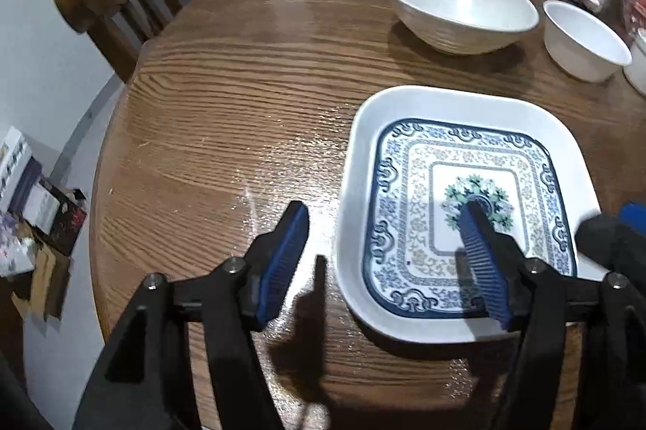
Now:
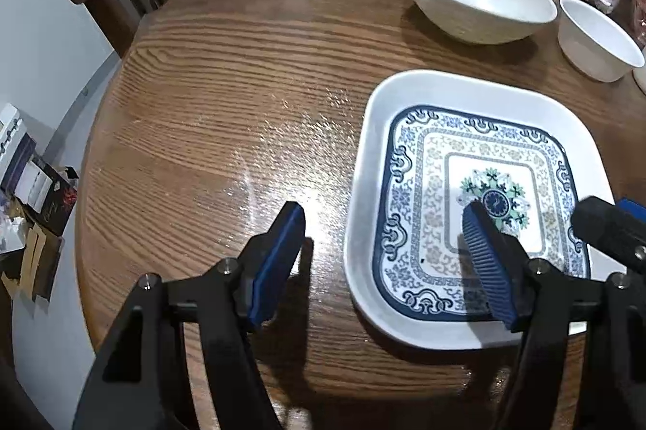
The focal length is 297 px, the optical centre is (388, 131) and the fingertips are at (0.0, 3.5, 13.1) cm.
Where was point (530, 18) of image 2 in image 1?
[512, 26]
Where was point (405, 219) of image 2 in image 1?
[392, 226]
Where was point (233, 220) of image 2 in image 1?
[237, 232]
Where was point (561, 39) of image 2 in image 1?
[547, 43]
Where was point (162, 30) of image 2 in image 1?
[163, 56]
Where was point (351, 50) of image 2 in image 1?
[341, 68]
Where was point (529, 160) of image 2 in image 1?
[512, 165]
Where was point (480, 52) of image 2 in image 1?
[466, 62]
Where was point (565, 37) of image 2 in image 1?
[551, 41]
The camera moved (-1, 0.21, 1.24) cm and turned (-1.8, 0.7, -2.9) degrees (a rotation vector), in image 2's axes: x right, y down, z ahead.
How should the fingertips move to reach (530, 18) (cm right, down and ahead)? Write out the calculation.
Same point in image 1: (512, 26)
Lens distortion: too large to triangulate
Depth by eye ~ 23.4 cm
Right of the camera ~ 12.9 cm
Down from the camera ~ -10.3 cm
Offset = (right, down, depth) - fingertips = (12.9, -10.3, 23.4) - (0.0, 3.5, 13.1) = (12.9, -13.8, 10.3) cm
Between the fingers? no
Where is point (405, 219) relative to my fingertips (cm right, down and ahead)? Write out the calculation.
Same point in image 1: (392, 226)
Lens distortion: small
With the camera's turn undone = (392, 226) rotated by (1.8, -0.7, 2.9) degrees = (384, 216)
Shift in x = 384 - 405 = -21 px
Pixels from centre = 384 - 388 = -4 px
Depth = (focal length * move right - pixels from centre * move ahead) / shift = (297 * (-1) - (-4) * 1.24) / (-21) = (-297 - (-4.96)) / (-21) = -292.04 / (-21) = 13.9 cm
Right of the camera ~ 0.8 cm
Down from the camera ~ 4.3 cm
Offset = (right, down, depth) - fingertips = (0.8, 4.3, 13.9) - (0.0, 3.5, 13.1) = (0.8, 0.8, 0.8) cm
Between the fingers? maybe
